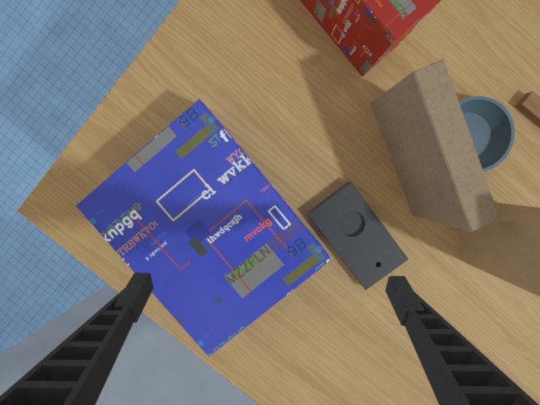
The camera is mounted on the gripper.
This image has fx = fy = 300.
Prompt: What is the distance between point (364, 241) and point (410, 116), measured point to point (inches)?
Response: 3.8

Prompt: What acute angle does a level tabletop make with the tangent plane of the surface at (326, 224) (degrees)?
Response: 0

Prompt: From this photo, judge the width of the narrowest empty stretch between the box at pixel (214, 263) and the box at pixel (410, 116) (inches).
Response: 2.9

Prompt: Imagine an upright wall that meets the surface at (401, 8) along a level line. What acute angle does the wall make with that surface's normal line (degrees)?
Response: 0

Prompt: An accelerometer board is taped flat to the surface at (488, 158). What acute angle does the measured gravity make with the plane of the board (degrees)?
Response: 35

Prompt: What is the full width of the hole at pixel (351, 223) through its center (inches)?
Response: 0.8

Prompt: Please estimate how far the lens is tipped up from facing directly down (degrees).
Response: 5

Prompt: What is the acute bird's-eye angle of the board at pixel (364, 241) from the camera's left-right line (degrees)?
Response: 52

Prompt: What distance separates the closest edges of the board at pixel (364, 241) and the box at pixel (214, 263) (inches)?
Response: 0.2

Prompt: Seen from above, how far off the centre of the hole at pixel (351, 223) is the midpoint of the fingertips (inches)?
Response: 2.4

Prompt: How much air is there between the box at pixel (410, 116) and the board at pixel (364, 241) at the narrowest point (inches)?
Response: 1.0

